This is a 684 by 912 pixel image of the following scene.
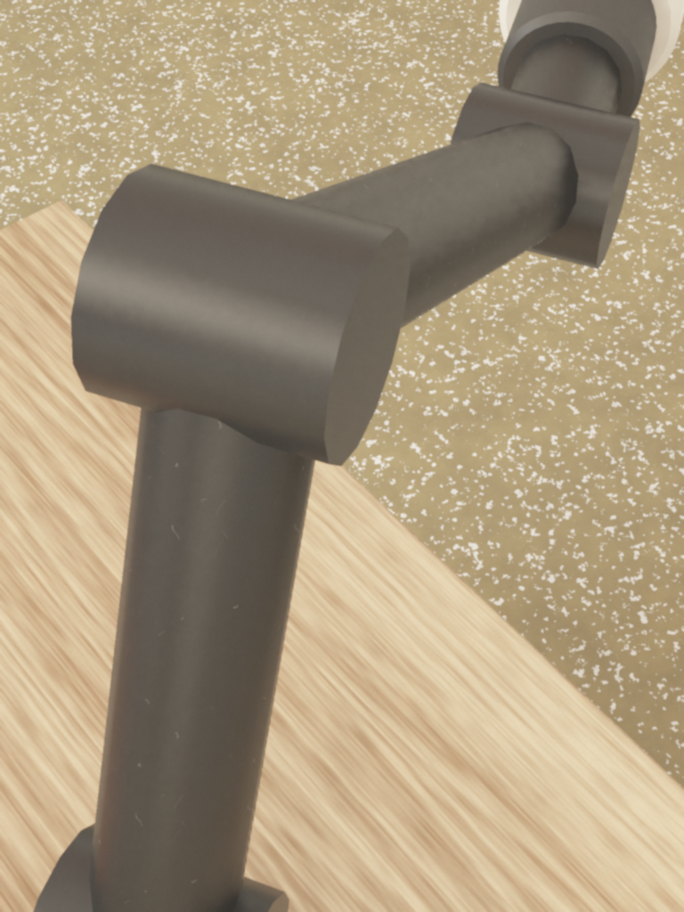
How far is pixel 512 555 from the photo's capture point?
146.2 cm

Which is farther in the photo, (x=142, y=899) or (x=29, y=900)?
(x=29, y=900)

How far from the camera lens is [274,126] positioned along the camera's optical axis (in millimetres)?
1895

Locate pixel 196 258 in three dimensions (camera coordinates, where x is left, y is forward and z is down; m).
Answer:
(0.032, 0.320, -0.043)

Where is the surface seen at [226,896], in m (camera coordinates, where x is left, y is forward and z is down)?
(0.032, 0.409, 0.123)

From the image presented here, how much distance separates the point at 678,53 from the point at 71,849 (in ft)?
5.89

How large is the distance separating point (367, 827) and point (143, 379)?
28.3 centimetres

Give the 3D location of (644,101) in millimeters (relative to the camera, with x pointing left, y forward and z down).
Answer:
(-400, 1936, -469)

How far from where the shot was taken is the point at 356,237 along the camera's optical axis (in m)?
0.32

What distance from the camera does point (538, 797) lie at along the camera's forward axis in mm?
566

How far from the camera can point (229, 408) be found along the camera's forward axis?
1.070ft

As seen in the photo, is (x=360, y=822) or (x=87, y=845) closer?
(x=87, y=845)

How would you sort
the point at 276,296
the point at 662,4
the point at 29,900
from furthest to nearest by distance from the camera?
the point at 662,4 → the point at 29,900 → the point at 276,296

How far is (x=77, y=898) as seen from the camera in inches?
16.37

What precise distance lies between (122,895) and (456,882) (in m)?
0.18

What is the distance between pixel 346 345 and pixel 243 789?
13.8cm

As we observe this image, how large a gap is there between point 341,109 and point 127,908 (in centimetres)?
162.6

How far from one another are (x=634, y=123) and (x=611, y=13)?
0.08 m

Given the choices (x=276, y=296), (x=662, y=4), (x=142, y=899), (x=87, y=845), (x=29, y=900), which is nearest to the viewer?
(x=276, y=296)

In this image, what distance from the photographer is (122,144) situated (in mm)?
1870

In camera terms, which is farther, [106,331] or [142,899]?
[142,899]

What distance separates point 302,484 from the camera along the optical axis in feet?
1.16

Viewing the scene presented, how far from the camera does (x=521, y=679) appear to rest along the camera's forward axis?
0.60 meters
